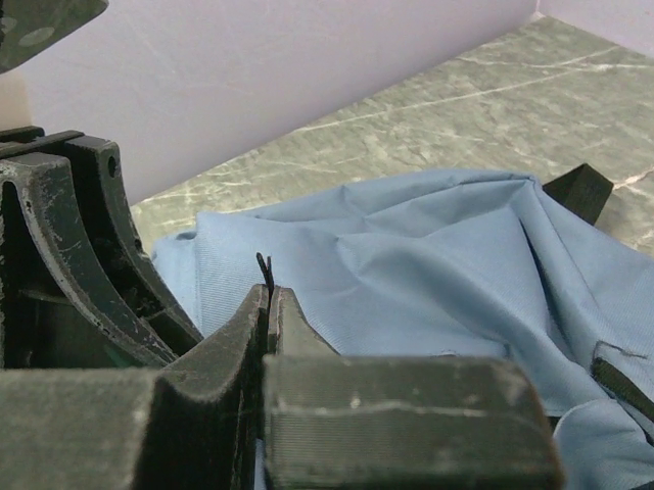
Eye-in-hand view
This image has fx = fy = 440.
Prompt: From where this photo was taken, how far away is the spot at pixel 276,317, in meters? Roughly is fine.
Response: 0.11m

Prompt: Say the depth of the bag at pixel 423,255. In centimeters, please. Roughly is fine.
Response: 26cm

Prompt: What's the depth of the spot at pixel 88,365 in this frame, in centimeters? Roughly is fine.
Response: 13cm

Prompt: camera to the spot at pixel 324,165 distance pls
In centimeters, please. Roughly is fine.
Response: 51cm

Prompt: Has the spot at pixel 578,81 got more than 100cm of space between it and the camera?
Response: Nope

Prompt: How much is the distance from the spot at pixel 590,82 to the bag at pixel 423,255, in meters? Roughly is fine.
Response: 0.38m

